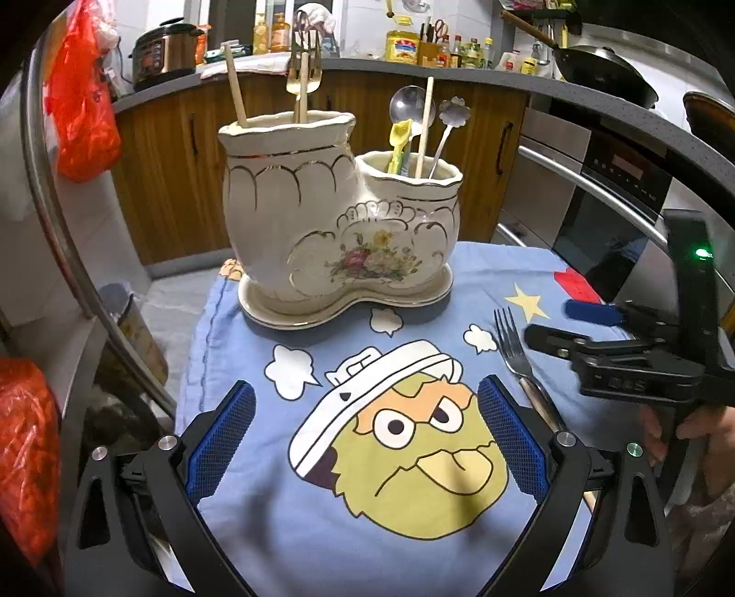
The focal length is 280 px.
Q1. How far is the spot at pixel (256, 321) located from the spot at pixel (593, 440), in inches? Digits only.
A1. 11.2

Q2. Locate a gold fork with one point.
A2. (303, 69)

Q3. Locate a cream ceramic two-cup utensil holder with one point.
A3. (340, 230)

